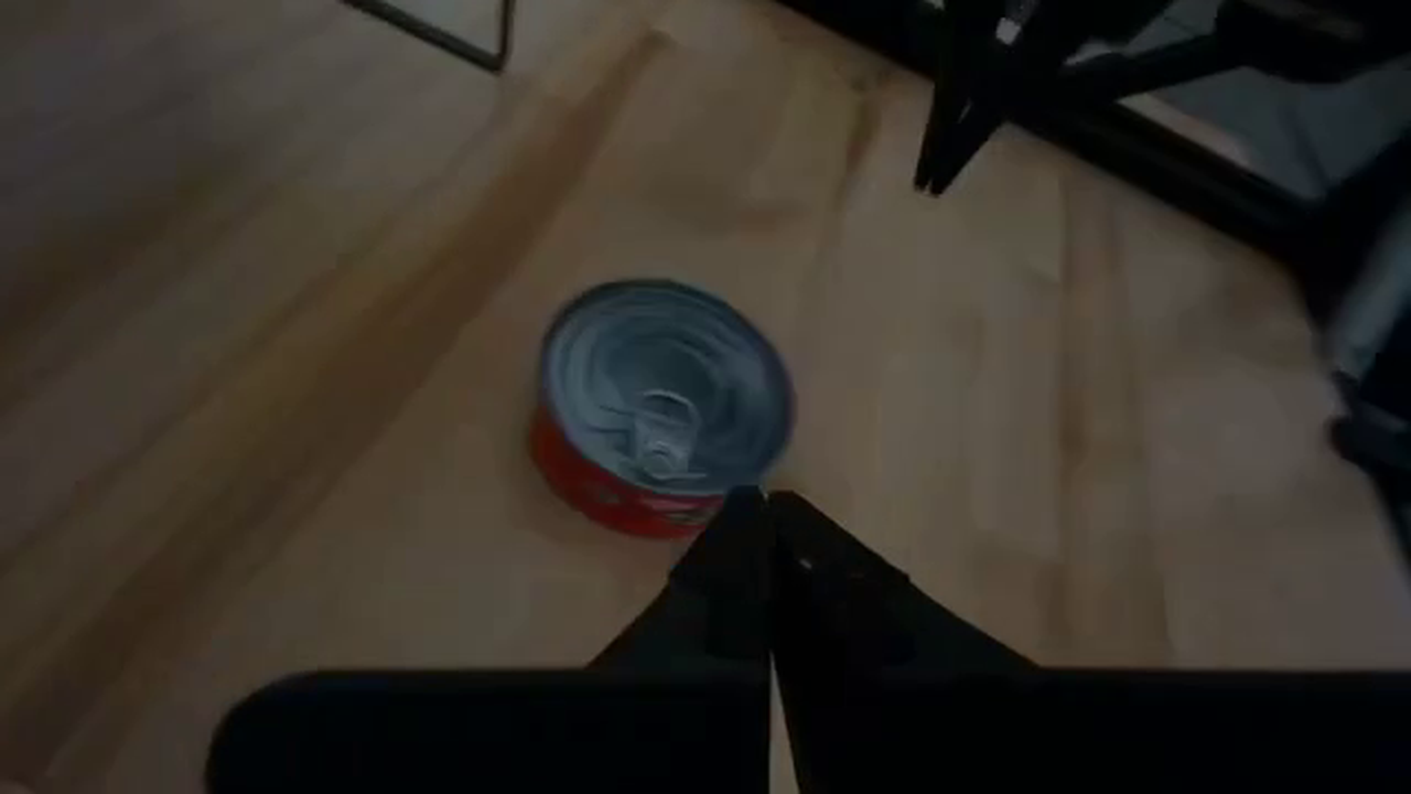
What's the camera's distance to the lone tin near [660, 409]? Use centimeters. Leave out the unit.
22.8
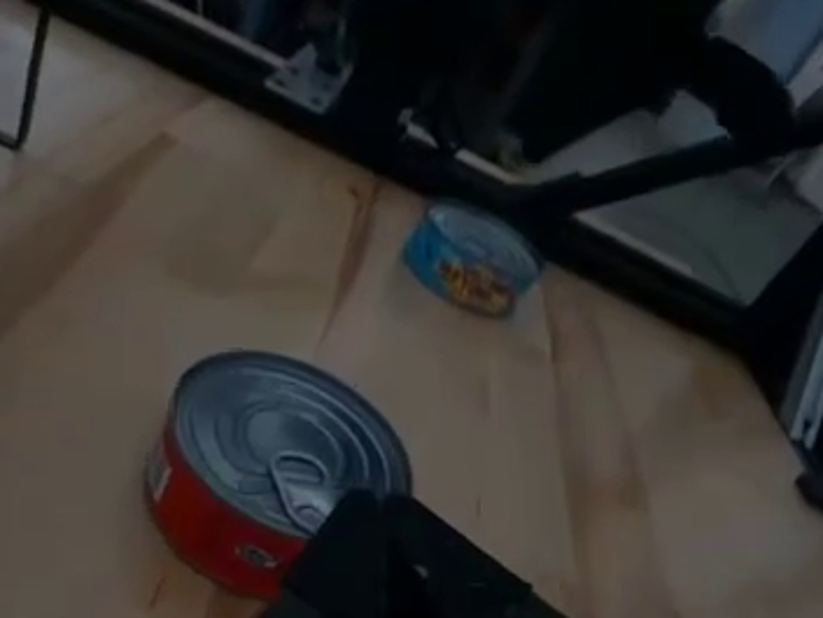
What's the camera's distance to the red can near [269, 465]? Use centimeters. Leave out the unit.
23.5
